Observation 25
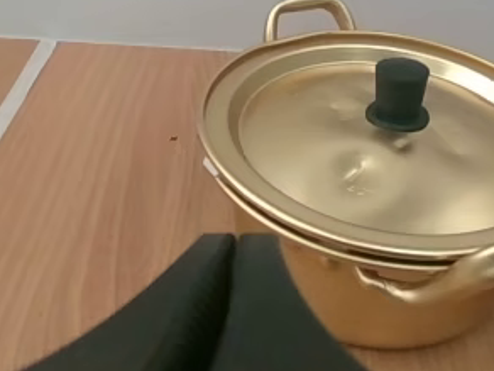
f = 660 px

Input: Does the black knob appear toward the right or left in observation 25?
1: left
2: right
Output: 2
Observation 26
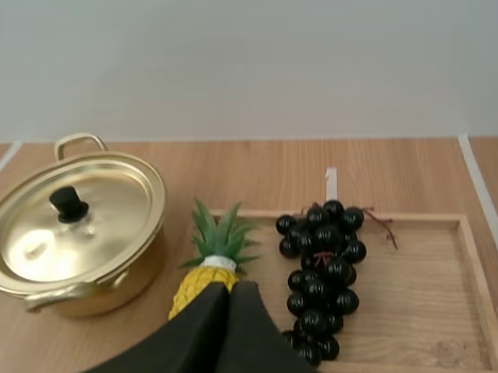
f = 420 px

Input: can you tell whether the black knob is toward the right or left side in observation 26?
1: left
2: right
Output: 1
